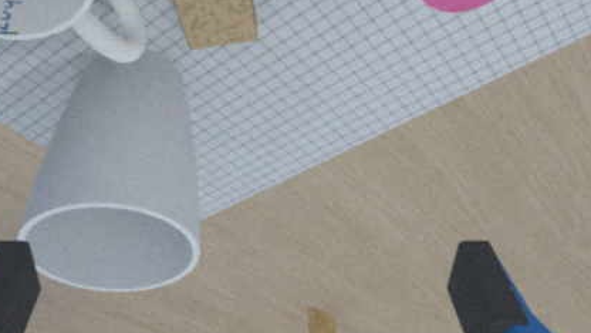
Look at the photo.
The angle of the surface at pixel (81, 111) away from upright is 7°.
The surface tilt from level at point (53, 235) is 87°.
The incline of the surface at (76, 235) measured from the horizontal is 87°.
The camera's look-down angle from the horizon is 37°.
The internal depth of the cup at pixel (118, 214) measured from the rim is 10 centimetres.
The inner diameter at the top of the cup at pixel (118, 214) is 7 centimetres.
